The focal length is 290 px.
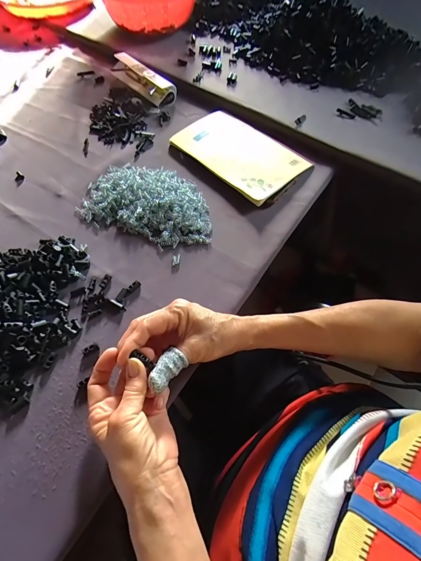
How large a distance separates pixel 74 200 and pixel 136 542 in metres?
0.425

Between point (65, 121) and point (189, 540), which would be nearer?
point (189, 540)

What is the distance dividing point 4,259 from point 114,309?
0.553 feet

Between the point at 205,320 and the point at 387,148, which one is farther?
the point at 387,148

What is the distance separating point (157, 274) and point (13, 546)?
296mm

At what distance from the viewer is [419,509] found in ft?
0.594

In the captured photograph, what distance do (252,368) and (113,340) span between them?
0.637 ft

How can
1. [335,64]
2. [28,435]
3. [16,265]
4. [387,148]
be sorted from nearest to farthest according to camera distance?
[28,435] → [16,265] → [387,148] → [335,64]

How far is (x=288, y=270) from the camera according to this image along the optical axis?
0.828 m

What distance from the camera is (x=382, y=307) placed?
33.0cm

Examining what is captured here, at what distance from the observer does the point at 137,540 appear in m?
0.220

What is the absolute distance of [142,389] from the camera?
26.4 cm

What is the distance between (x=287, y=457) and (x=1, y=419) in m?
0.296

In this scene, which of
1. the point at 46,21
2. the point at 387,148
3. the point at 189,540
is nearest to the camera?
the point at 189,540

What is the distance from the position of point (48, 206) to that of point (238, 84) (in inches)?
17.28

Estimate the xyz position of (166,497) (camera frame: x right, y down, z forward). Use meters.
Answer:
(-0.035, 0.174, 0.234)

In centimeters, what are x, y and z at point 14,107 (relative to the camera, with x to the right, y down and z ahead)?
(-38.2, -33.8, 56.9)

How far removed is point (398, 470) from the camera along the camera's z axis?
20.5cm

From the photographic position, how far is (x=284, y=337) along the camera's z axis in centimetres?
31.9

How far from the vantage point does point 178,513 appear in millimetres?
234

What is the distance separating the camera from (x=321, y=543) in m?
0.223

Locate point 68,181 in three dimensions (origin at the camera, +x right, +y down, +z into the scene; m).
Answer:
(-0.231, -0.160, 0.472)

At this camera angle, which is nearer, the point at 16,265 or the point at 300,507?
the point at 300,507
